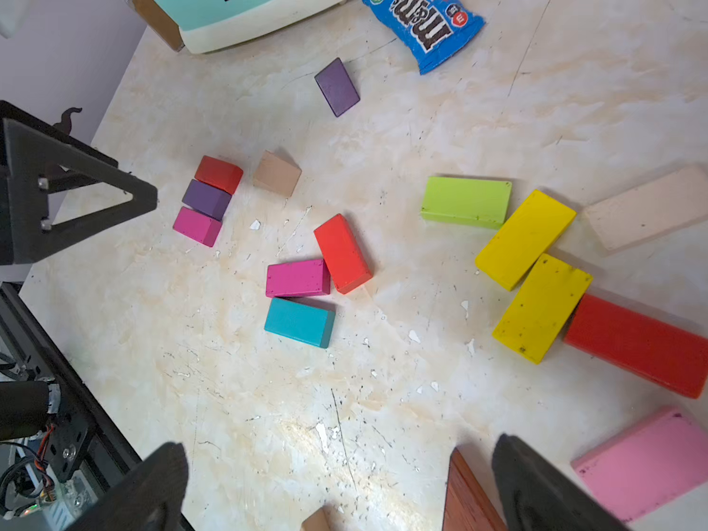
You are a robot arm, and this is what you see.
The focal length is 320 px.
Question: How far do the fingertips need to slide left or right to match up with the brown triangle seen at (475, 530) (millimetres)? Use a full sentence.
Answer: The off-center distance of the brown triangle seen at (475, 530) from the gripper centerline is 75 millimeters right.

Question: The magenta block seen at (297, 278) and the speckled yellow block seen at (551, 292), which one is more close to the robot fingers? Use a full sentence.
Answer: If you compare the magenta block seen at (297, 278) and the speckled yellow block seen at (551, 292), the one nearest the gripper jaws is the speckled yellow block.

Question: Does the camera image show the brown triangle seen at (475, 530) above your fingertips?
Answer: No.

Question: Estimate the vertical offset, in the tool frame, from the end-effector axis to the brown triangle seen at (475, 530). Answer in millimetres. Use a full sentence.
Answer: The end-effector-frame vertical offset from the gripper line to the brown triangle seen at (475, 530) comes out to 110 millimeters down.

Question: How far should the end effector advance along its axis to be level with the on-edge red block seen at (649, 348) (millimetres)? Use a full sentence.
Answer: Depth-wise, along the approach, the on-edge red block seen at (649, 348) lies in front of the fingers by 79 millimeters.

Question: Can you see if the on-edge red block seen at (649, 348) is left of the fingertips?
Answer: No

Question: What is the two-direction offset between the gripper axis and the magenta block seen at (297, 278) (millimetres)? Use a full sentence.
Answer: The alignment correction needed for the magenta block seen at (297, 278) in the end effector's frame is 39 millimeters left and 44 millimeters down.

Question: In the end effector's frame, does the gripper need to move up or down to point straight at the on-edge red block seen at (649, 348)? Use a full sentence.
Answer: For pointing at the on-edge red block seen at (649, 348), the required vertical shift in the end effector's frame is down.

